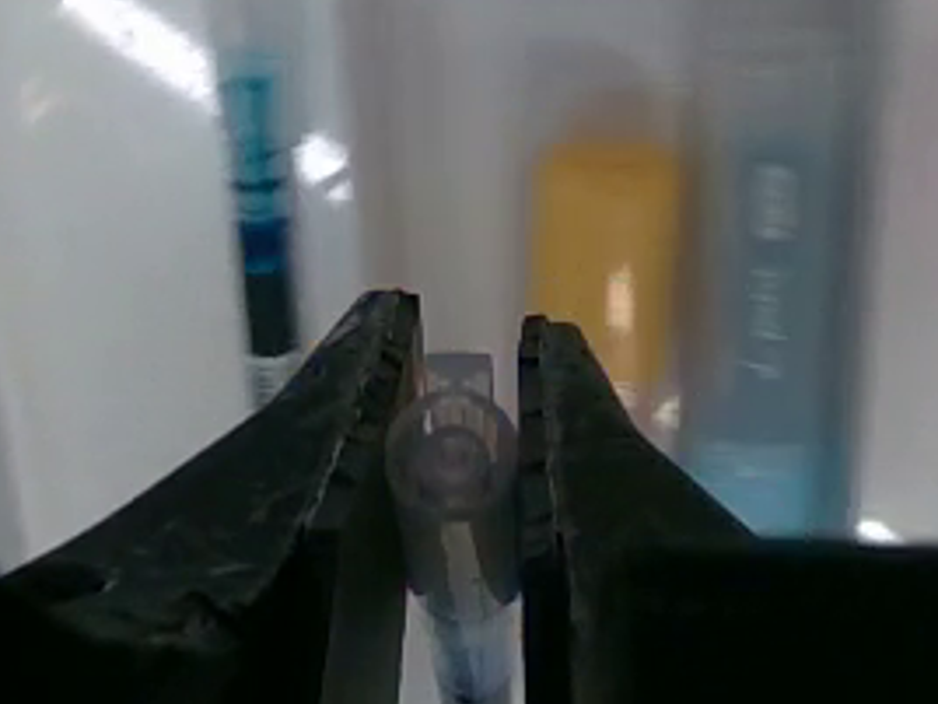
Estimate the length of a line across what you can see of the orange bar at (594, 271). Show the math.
Actual size ~ 2.4 cm
Edges: (529, 269), (675, 275)
Apparent size = sqrt((675 - 529)**2 + (275 - 269)**2) = 146 px
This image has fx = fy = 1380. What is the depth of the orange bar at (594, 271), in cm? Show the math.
Distance = focal length * actual size / apparent size = 1380 * 2.4 / 146 = 22.7 cm
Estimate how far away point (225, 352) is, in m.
0.26
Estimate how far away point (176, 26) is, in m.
0.23
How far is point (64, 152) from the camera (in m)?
0.24
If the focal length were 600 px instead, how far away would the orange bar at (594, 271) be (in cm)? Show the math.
Distance = focal length * actual size / apparent size = 600 * 2.4 / 146 = 9.9 cm
